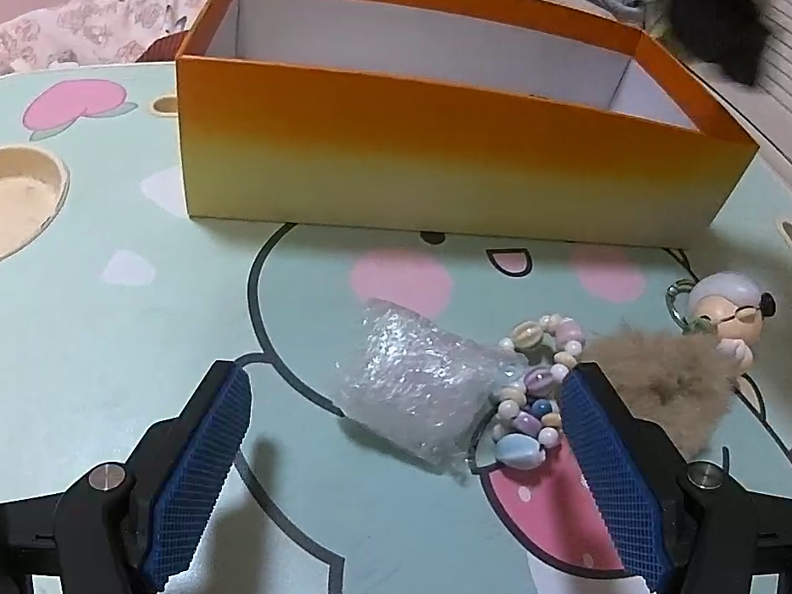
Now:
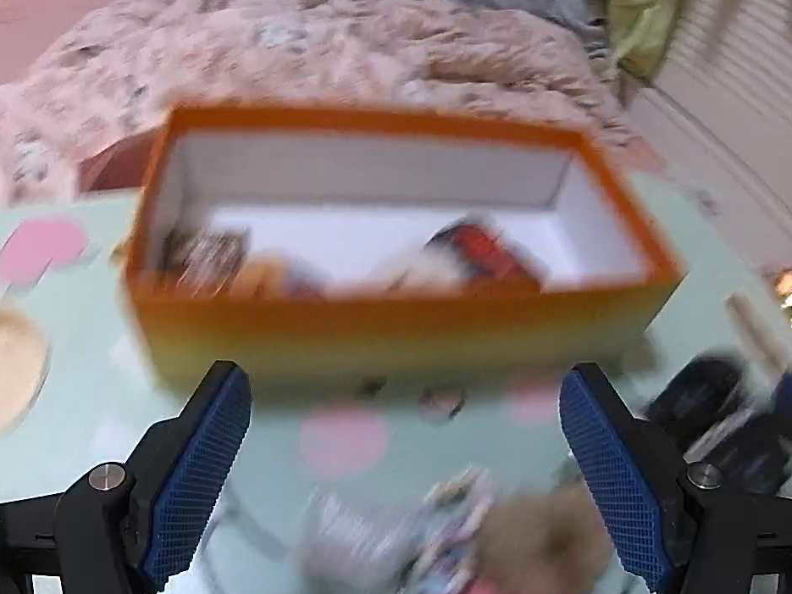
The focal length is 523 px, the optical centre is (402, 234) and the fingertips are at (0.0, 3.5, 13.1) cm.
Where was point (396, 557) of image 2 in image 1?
[467, 409]
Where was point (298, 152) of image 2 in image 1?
[357, 19]
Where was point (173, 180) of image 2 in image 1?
[227, 37]
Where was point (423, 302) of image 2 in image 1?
[499, 116]
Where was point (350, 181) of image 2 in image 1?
[406, 56]
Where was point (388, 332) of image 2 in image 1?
[456, 153]
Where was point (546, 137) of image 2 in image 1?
[605, 31]
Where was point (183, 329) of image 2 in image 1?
[233, 129]
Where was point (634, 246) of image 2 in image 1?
[702, 122]
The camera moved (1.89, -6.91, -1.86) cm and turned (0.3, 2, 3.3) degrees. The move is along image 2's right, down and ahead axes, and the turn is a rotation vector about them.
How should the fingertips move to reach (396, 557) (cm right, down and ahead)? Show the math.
Match in image 1: (467, 409)
Lens distortion: too large to triangulate
Depth by eye ≈ 16.3 cm
Right of the camera ≈ -0.2 cm
Down from the camera ≈ 11.6 cm
Offset = (right, down, depth) - fingertips = (-0.2, 11.6, 16.3) - (0.0, 3.5, 13.1) = (-0.2, 8.1, 3.2) cm
Between the fingers? no
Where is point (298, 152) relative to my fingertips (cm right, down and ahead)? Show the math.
Match in image 1: (357, 19)
Lens distortion: too large to triangulate
Depth by eye ≈ 29.3 cm
Right of the camera = (x - centre x) × depth / focal length = (298 - 402) × 29.3 / 523 = -5.8 cm
Down from the camera = (y - centre y) × depth / focal length = (152 - 234) × 29.3 / 523 = -4.6 cm
Offset = (right, down, depth) - fingertips = (-5.8, -4.6, 29.3) - (0.0, 3.5, 13.1) = (-5.8, -8.1, 16.2) cm
Between the fingers? no
